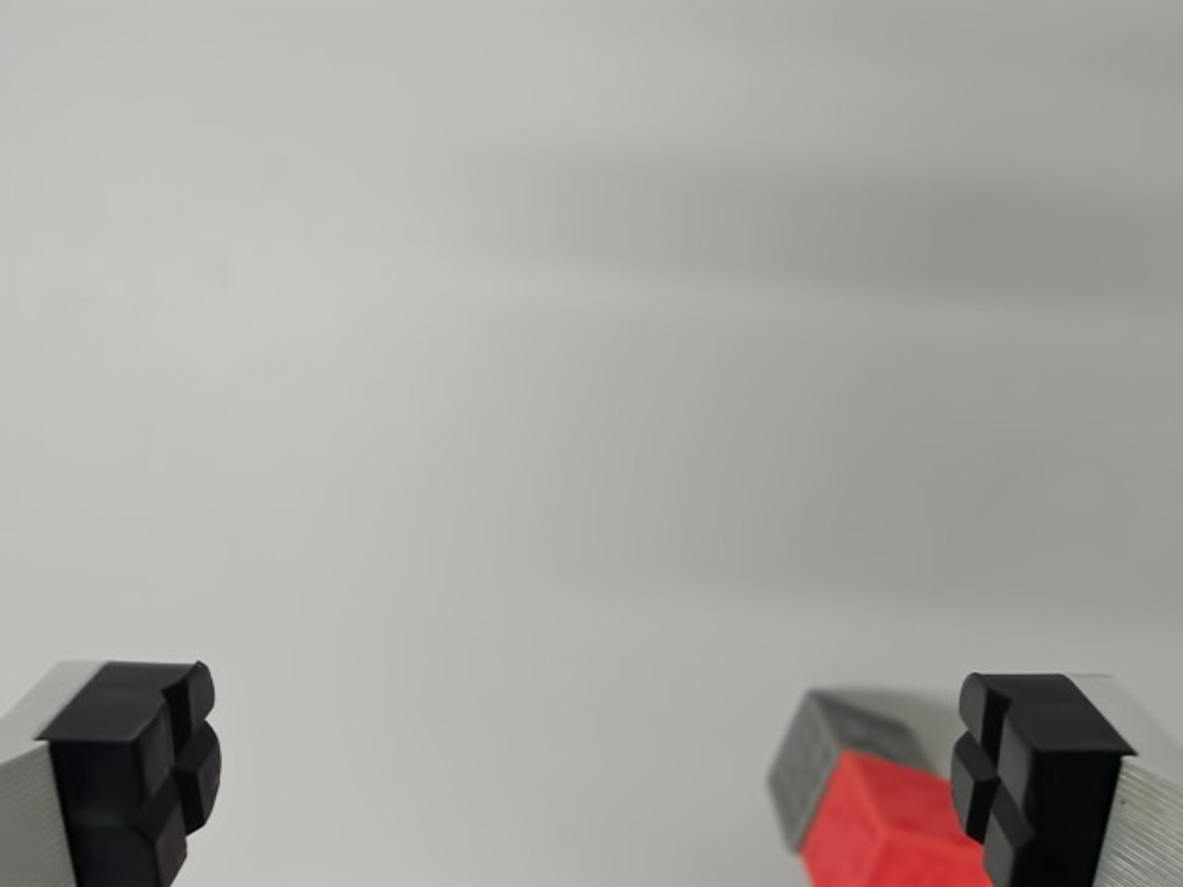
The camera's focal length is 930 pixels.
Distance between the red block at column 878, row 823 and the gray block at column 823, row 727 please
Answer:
0.072 m
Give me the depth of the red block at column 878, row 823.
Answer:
0.362 m
